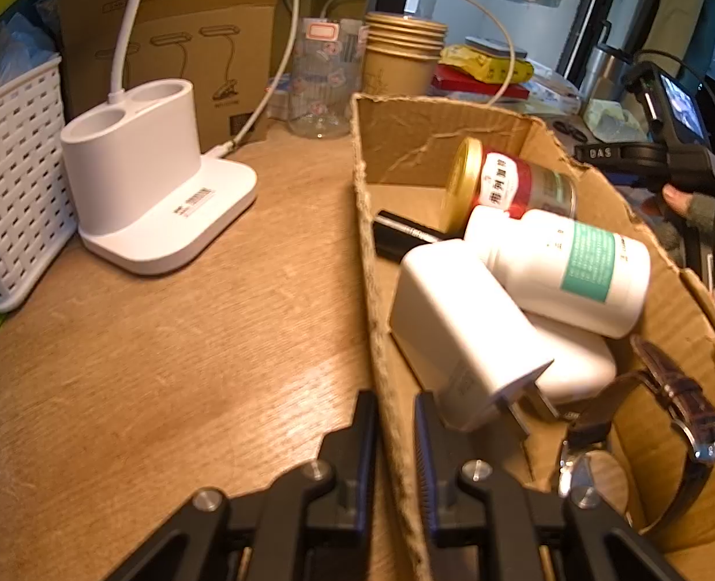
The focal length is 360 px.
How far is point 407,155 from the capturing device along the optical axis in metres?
0.217

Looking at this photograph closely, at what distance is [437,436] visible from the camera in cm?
8.8

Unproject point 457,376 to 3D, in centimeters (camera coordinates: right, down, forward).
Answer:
(3.1, 2.6, 10.3)

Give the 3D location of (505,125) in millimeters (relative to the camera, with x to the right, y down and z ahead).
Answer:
(95, -112, 201)

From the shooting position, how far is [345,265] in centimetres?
17.9

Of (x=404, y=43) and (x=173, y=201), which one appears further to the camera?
(x=404, y=43)

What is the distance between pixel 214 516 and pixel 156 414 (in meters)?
0.075

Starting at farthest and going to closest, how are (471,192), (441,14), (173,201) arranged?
1. (441,14)
2. (173,201)
3. (471,192)

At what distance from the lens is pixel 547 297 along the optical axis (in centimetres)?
12.0

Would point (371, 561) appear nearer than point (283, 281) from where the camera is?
Yes

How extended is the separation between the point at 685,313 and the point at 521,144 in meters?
0.160

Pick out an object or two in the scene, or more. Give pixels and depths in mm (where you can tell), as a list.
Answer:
- white charger (468, 339): 98 mm
- wooden desk (174, 358): 133 mm
- cardboard box (387, 346)
- watch (676, 421): 61 mm
- white bottle (566, 264): 112 mm
- gold-lidded jar (509, 185): 152 mm

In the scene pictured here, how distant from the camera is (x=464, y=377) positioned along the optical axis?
10.0 centimetres

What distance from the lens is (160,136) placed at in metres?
0.163

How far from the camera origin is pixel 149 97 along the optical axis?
17.2 centimetres

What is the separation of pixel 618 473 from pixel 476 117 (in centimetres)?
21.2

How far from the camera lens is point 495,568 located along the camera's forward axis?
1.76 inches
